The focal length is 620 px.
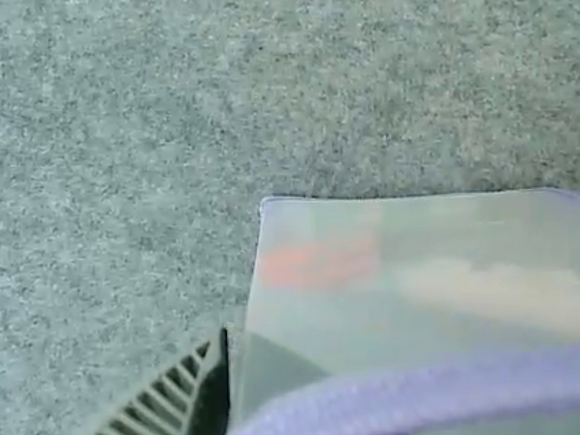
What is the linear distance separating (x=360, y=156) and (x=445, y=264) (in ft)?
0.196

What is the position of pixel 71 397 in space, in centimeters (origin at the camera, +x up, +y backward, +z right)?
(-7.8, -26.3, -9.4)

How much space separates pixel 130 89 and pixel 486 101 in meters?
0.160

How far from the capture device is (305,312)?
0.852 ft

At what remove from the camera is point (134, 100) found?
0.283 m

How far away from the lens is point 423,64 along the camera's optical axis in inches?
11.11

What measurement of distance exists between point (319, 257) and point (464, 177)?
0.073m

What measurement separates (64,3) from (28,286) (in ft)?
0.434

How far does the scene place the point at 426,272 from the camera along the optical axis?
10.37 inches

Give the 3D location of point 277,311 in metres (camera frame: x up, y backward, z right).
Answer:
(-0.040, -0.259, -0.006)

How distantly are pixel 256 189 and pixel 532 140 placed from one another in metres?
0.123

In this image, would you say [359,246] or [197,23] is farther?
[197,23]

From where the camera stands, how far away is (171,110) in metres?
0.282

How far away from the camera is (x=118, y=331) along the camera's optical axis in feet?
0.877

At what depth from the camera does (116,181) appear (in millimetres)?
277

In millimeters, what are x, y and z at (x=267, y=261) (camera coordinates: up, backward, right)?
(-19, -264, -10)

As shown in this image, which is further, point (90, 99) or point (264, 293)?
point (90, 99)

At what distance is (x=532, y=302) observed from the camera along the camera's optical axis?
0.856 feet

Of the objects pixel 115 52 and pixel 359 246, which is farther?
pixel 115 52

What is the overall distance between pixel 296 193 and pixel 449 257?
0.072 meters

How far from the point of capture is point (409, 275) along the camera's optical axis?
0.863 ft
